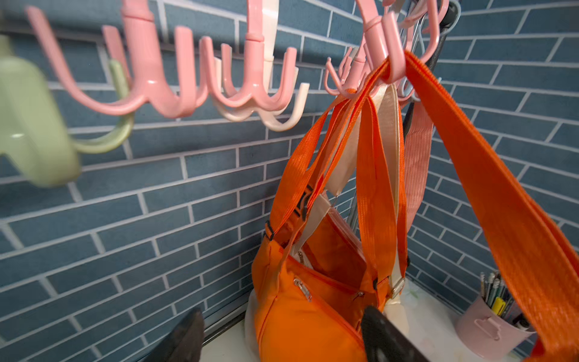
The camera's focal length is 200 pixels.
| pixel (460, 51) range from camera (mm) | 481 |
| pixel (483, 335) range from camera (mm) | 456 |
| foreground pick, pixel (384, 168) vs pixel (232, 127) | pixel (384, 168) |
